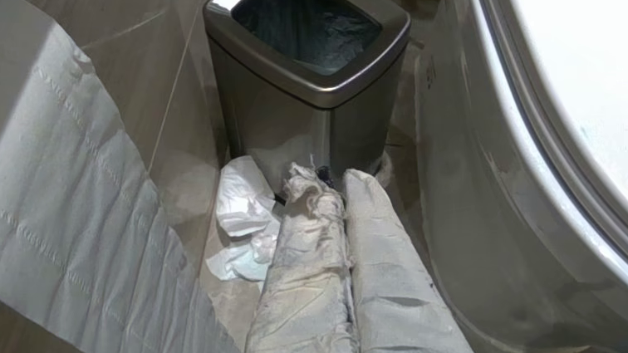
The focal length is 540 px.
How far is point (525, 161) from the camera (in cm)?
40.1
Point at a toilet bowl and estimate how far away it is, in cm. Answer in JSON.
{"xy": [619, 61], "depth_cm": 38.5}
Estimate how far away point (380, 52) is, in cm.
62.6
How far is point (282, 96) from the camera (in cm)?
63.4
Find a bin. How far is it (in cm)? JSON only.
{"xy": [308, 31], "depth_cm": 75.3}
